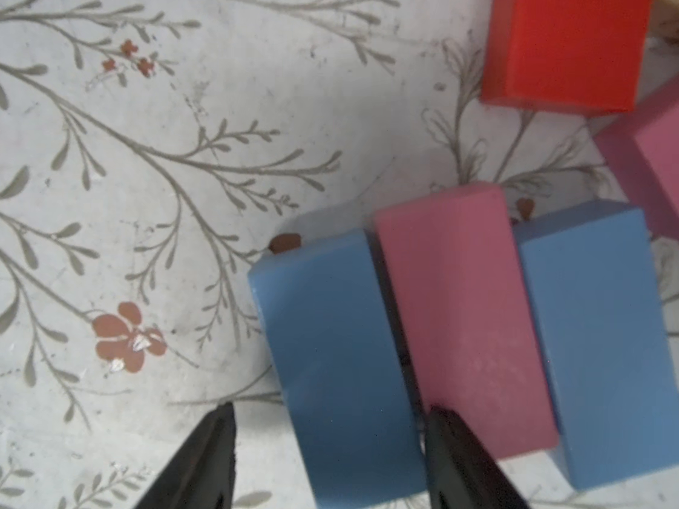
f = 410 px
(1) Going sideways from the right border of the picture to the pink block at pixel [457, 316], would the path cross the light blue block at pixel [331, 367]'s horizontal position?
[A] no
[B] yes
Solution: [A] no
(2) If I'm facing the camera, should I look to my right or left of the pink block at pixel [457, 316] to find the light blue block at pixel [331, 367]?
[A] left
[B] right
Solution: [B] right
